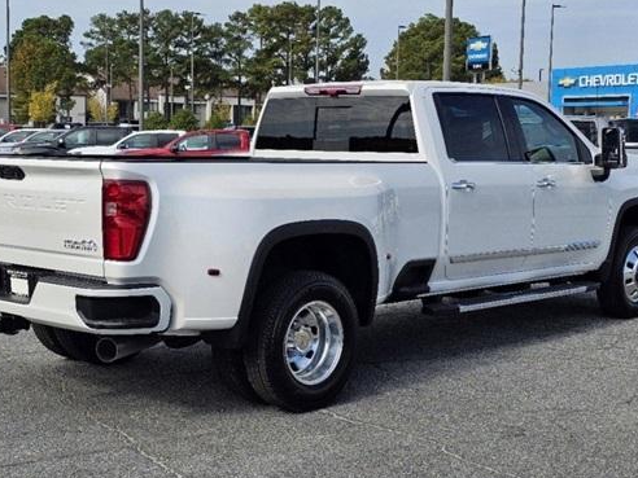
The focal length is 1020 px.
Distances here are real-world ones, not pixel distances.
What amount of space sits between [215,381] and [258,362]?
99 centimetres

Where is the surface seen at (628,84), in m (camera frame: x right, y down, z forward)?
(18.71, -9.33, 61.91)

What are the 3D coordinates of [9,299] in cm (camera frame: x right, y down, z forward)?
(-172, 34, 566)

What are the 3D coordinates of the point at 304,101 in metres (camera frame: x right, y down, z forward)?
(-0.11, -1.04, 7.73)

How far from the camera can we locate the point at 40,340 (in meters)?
7.04

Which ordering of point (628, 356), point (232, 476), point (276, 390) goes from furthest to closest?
point (628, 356)
point (276, 390)
point (232, 476)

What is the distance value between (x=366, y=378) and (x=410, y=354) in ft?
2.75

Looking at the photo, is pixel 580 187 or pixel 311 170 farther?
pixel 580 187

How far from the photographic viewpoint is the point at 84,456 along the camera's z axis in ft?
16.5

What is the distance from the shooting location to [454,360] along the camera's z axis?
7237 mm

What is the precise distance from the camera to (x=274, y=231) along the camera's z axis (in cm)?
556

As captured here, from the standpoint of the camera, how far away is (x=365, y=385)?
6.50 metres

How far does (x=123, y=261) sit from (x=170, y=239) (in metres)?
0.26

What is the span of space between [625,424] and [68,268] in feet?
10.4

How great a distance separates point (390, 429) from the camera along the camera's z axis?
5.55m

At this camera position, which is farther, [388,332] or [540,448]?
[388,332]

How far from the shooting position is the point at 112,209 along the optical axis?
5.11 meters

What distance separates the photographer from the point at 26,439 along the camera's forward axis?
528 cm

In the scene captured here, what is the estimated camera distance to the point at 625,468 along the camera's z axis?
16.3 ft

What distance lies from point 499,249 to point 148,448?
3164 mm

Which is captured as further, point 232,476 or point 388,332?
point 388,332

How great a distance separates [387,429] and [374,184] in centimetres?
152

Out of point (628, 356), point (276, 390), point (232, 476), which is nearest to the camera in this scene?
point (232, 476)
